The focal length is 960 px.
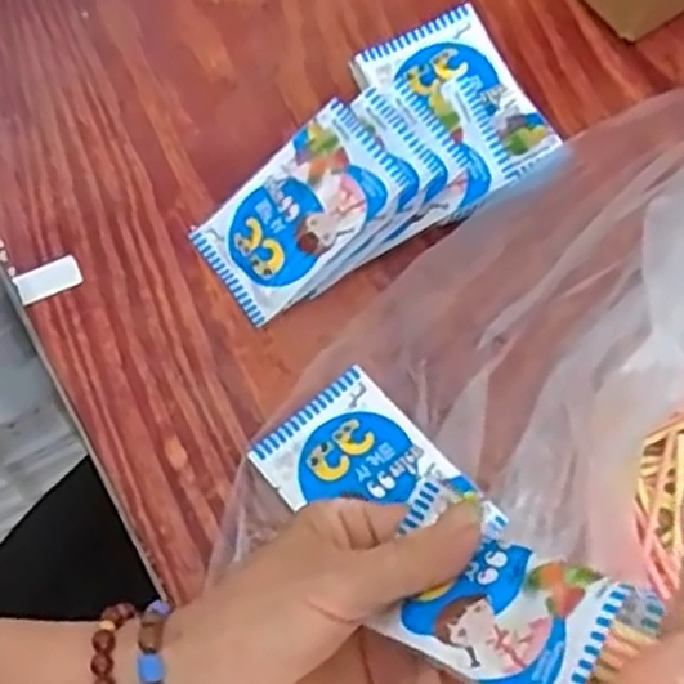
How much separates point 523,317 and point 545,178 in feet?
0.217

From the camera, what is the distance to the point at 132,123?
52.4cm

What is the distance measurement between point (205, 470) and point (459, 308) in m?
0.144

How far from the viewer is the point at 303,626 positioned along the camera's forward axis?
32.7cm

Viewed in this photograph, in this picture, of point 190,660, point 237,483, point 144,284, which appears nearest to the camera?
point 190,660

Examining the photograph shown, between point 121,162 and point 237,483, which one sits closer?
point 237,483

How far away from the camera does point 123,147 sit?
0.523 m

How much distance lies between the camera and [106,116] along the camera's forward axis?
52.9cm

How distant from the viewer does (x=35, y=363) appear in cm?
62.4

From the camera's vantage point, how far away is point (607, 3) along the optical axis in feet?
1.766

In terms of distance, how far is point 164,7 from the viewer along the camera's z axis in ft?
1.817

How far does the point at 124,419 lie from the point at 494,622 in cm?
22.9

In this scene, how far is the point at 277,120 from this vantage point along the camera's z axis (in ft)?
1.731

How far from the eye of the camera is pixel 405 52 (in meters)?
0.519

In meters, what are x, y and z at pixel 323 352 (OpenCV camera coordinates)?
(-0.009, 0.005, 0.465)

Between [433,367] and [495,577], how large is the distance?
170mm

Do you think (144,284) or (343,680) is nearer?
(343,680)

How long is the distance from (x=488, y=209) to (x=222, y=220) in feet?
0.446

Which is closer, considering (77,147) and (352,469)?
(352,469)

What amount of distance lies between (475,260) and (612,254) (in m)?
0.063

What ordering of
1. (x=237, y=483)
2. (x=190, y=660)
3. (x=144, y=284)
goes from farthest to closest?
(x=144, y=284), (x=237, y=483), (x=190, y=660)

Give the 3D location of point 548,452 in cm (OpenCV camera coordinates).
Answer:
(9.2, 5.0, 43.1)

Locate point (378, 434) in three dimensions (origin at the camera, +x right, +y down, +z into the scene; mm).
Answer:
(17, 44, 454)
